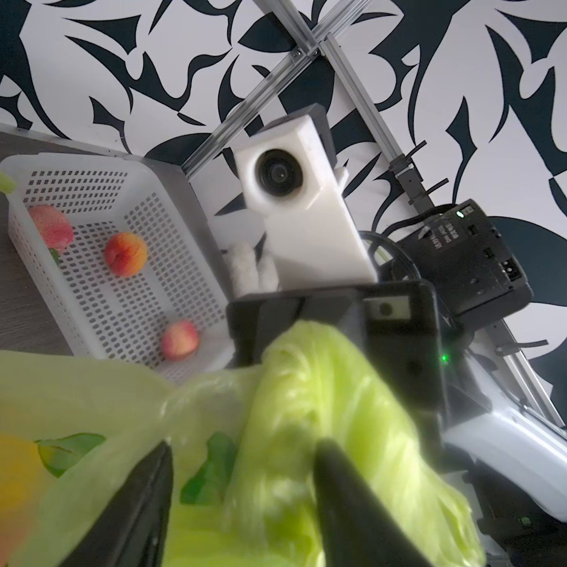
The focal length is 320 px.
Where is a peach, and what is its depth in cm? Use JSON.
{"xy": [124, 252], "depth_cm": 51.4}
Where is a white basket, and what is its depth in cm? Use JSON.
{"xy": [115, 314], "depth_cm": 51.1}
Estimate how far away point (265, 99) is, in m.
0.79
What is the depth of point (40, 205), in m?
0.43
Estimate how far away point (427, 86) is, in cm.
62.6
